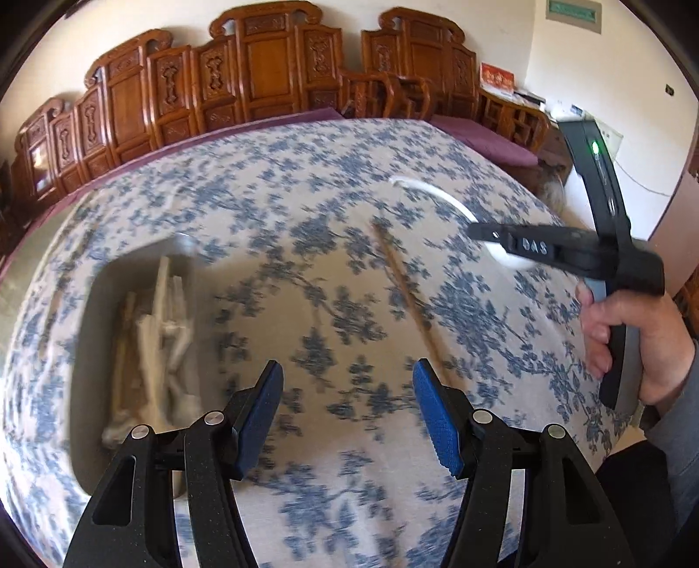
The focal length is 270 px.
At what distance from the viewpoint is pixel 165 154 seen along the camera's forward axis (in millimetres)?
807

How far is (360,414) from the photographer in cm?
17.0

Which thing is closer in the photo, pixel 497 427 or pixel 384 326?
pixel 497 427

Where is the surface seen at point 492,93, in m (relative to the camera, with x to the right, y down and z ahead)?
(0.805, -1.147, 1.023)

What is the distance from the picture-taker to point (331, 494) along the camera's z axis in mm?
135

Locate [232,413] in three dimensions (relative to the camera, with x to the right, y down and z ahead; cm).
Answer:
(-3.8, 3.8, 7.6)

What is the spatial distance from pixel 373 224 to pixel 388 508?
10.78 inches

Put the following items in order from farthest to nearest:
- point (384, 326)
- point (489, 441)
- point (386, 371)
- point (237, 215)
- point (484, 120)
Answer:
point (484, 120) > point (237, 215) > point (384, 326) > point (386, 371) > point (489, 441)

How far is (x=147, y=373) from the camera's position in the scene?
158mm

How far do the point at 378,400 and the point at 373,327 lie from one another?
0.061 metres

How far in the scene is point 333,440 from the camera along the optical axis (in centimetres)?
15.8

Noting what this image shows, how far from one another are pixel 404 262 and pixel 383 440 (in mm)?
168

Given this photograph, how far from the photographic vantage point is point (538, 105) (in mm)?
1053

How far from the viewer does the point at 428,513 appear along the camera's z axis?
125 millimetres

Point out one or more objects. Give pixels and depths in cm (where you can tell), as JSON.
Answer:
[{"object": "blue floral tablecloth", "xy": [306, 209], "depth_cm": 31.3}, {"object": "brown chopstick", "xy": [406, 292], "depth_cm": 23.7}, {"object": "plate", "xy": [437, 194], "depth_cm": 35.2}, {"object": "grey bin", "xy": [85, 349]}]

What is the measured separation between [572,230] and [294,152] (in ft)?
1.481

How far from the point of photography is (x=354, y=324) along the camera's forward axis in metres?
0.214
